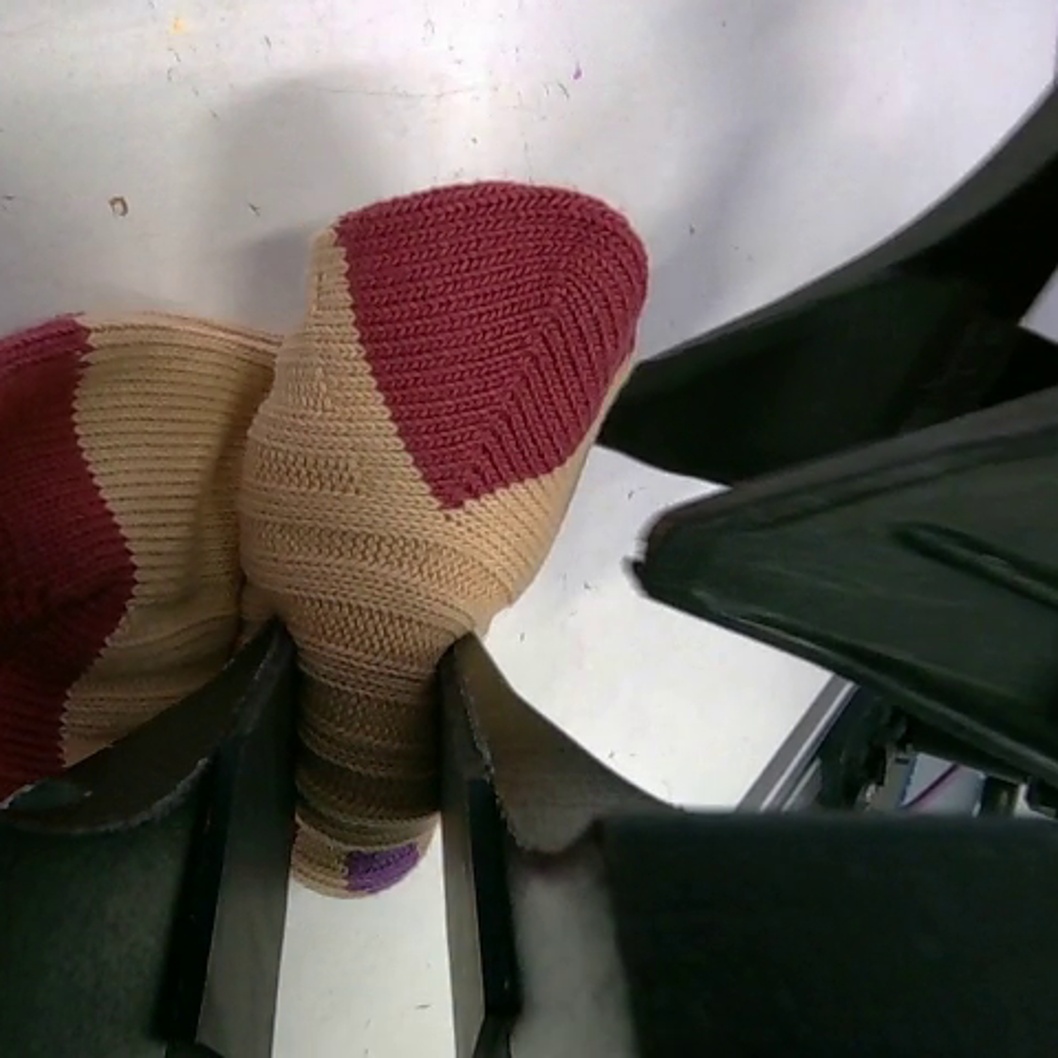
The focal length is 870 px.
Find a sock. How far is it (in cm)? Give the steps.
Pixel: (446, 375)
Edge pixels: (298, 818), (511, 185)
Span in the image = √((511 - 298)² + (818 - 185)²) = 668 px
True span ≈ 9.7 cm
Distance = focal length · true span / span in the image = 870 · 9.7 / 668 = 12.6 cm
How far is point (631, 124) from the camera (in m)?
0.218
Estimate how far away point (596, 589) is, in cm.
24.7
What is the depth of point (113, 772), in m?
0.081
